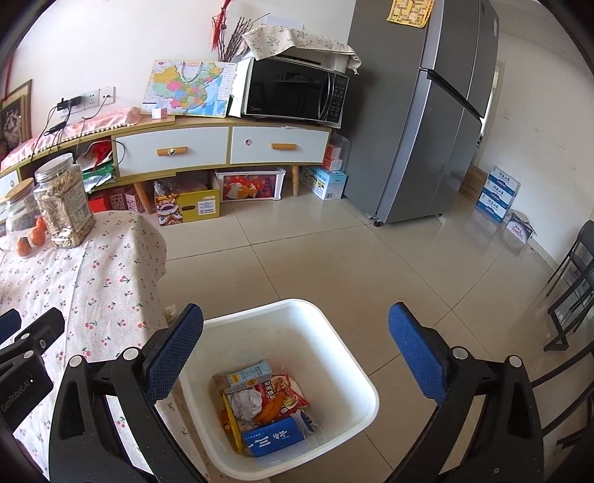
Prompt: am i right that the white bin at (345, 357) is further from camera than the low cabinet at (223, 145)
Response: No.

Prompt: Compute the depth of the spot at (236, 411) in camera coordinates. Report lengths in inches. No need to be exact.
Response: 14 inches.

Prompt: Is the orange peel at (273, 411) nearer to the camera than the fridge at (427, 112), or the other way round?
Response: The orange peel.

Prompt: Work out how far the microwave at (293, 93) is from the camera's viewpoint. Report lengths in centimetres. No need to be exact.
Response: 80 centimetres.

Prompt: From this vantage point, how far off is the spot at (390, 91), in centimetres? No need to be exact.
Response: 83 centimetres.

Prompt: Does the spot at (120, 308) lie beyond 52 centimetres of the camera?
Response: No.

